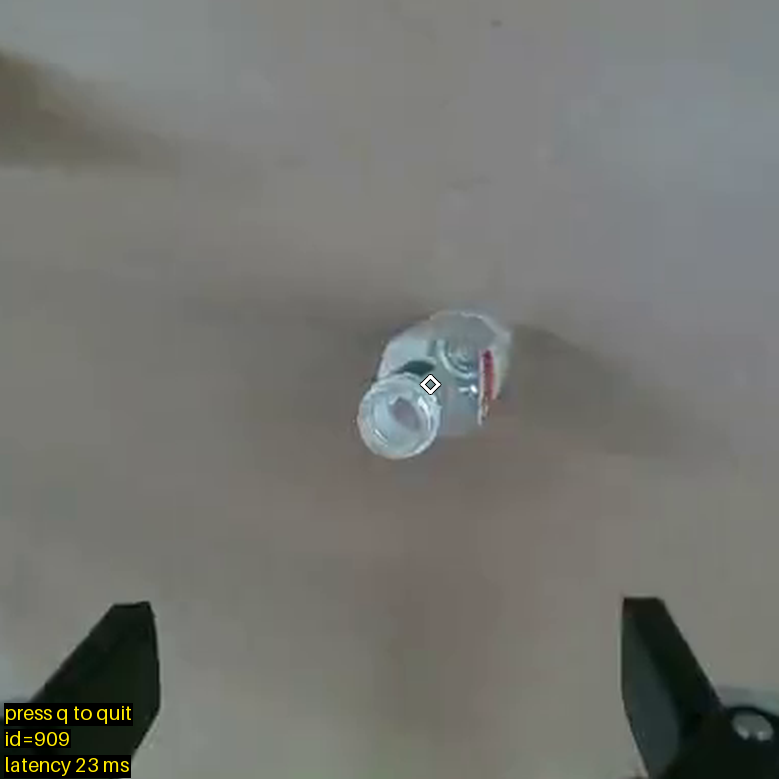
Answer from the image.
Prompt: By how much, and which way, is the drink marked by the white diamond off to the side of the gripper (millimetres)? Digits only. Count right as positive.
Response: +4

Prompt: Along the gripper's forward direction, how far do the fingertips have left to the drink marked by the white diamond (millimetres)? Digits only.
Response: 256

